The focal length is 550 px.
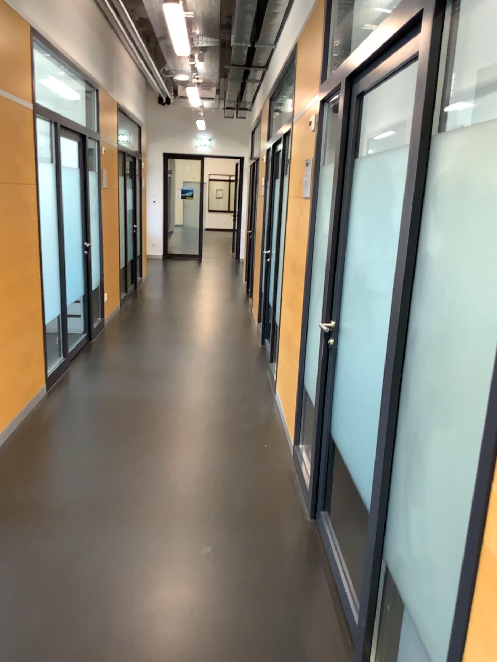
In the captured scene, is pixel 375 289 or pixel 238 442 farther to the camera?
pixel 238 442

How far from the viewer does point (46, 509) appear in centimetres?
269

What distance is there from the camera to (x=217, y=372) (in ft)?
16.2

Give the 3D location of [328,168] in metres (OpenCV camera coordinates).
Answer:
(0.36, -0.69, 2.43)

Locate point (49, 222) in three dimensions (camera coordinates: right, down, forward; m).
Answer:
(-1.53, -0.78, 4.25)

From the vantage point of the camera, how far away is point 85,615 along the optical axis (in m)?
2.05

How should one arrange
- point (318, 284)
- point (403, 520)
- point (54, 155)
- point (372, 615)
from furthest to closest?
point (54, 155) > point (318, 284) > point (372, 615) > point (403, 520)

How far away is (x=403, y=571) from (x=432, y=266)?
2.79 ft

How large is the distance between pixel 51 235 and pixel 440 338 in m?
3.66

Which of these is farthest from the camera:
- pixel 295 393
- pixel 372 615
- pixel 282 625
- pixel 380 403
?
pixel 295 393

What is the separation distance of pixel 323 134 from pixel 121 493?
6.72 feet

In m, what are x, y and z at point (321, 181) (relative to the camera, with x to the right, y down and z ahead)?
(0.34, -0.65, 2.51)

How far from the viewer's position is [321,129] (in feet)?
8.12

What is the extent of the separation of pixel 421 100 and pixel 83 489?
96.8 inches

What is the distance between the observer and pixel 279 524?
2.67 meters

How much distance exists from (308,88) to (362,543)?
106 inches

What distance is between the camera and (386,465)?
166 cm

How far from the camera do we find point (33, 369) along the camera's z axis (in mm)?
3701

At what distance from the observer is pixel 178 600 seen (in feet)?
7.07

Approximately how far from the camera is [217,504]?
111 inches

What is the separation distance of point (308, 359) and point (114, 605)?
1.63m

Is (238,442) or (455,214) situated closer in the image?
(455,214)

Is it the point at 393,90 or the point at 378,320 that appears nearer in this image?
the point at 378,320
